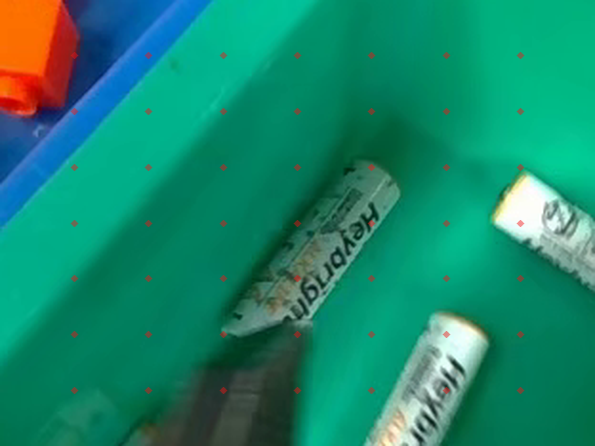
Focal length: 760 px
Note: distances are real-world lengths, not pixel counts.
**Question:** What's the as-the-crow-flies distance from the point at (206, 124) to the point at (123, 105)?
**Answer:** 1.0 cm

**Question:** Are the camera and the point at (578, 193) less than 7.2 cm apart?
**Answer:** no

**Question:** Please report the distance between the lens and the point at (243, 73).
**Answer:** 10.0 cm

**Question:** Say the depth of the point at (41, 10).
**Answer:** 17.3 cm

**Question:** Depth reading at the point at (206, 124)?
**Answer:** 9.8 cm

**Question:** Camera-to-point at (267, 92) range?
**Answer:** 10.6 cm

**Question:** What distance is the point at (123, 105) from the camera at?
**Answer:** 9.7 cm

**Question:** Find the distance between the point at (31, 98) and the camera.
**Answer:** 17.7 cm

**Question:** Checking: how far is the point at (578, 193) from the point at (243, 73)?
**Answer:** 9.9 cm

